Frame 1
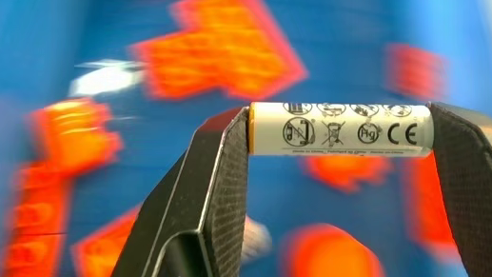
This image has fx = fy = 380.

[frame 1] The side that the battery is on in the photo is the right.
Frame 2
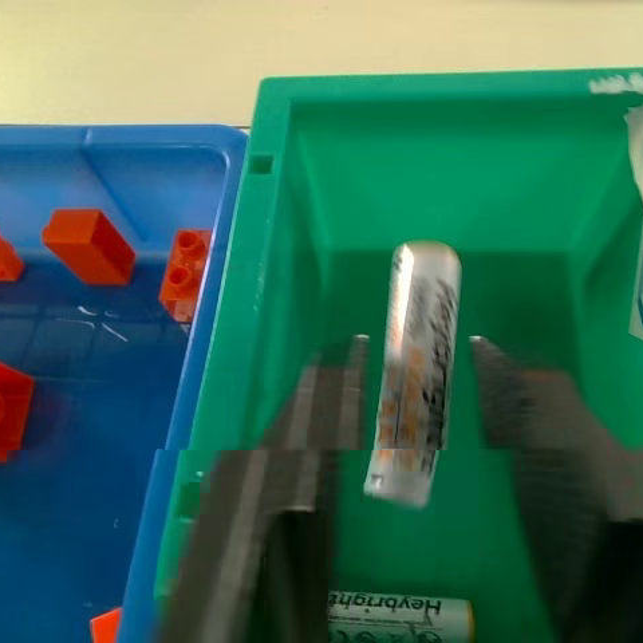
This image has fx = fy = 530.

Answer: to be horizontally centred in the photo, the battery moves left.
